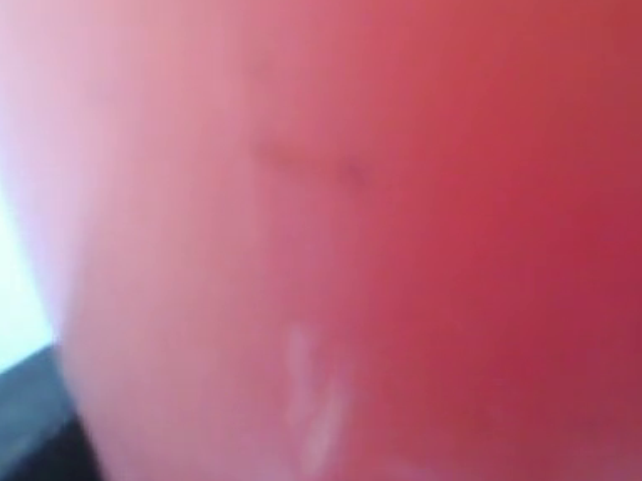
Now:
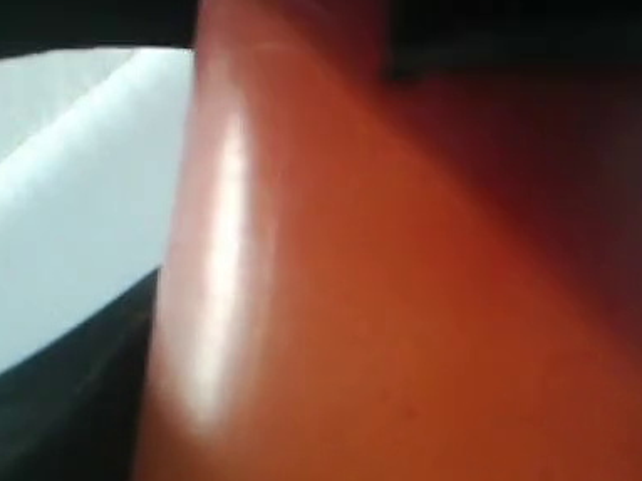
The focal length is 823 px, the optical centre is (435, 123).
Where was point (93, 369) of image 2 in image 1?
on the gripper
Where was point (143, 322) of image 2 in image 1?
on the gripper
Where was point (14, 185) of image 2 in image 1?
out of view
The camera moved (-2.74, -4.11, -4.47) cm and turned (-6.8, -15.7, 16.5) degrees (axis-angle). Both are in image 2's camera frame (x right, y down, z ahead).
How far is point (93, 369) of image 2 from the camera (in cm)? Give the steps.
In image 1: it moves with the camera, so can't triangulate
Depth ≈ 8.0 cm
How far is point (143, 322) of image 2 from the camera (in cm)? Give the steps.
In image 1: it moves with the camera, so can't triangulate
Depth ≈ 9.2 cm
